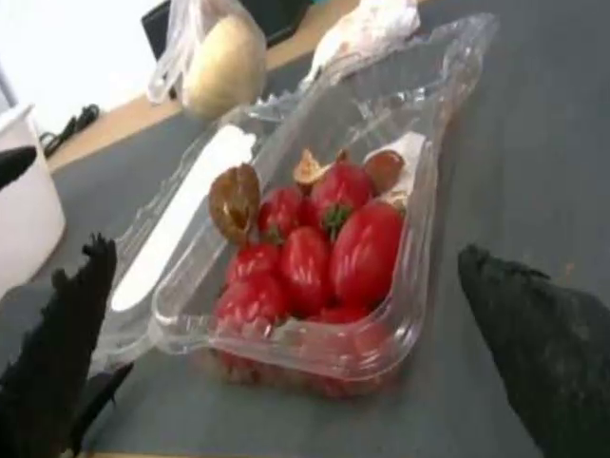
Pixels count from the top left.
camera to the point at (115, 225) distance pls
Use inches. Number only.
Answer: 14.8
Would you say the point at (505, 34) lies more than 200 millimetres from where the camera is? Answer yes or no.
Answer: Yes
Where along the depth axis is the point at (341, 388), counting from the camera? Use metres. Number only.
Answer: 0.161
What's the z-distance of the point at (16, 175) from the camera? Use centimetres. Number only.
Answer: 22.4
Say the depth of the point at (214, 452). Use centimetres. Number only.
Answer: 16.6
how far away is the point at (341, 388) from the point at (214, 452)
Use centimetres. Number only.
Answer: 5.1
